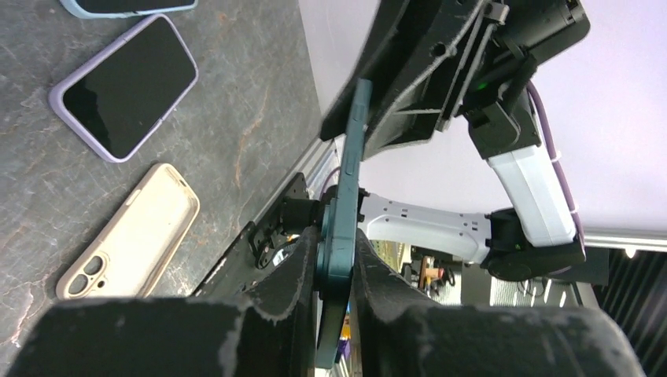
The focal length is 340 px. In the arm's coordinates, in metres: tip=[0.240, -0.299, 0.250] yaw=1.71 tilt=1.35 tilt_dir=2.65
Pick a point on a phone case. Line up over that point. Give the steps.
Phone case: at (116, 270)
Where the gripper would land: (9, 221)
Offset right in the picture ≈ 0.078 m
Offset up in the picture ≈ -0.050 m
Picture right, in the arm's axes = (cos(yaw), sin(yaw)) = (cos(1.71), sin(1.71)) = (-0.139, 0.990)
Picture up, in the arm's axes = (-sin(yaw), cos(yaw)) = (-0.990, -0.139)
Move = offset right × picture right + offset up × picture up = 0.078 × (-0.139, 0.990) + (-0.050) × (-0.990, -0.139) = (0.039, 0.084) m
New position = tip + move = (0.240, -0.299) + (0.039, 0.084) = (0.279, -0.215) m
Distance to move = √(0.039² + 0.084²) = 0.093 m
Lined up already (within 0.02 m)? 0.093 ≥ 0.02, so no
